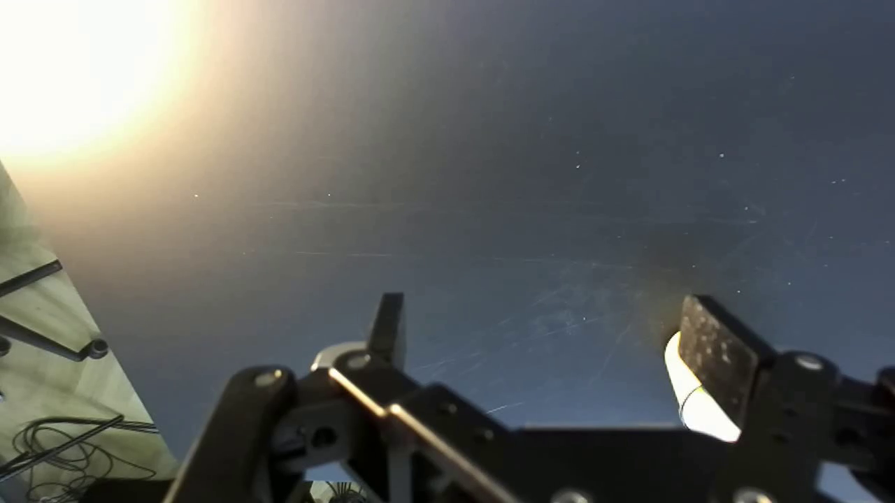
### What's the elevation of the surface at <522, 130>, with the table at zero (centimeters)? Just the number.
0.0

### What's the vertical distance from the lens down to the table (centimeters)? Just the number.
44.2

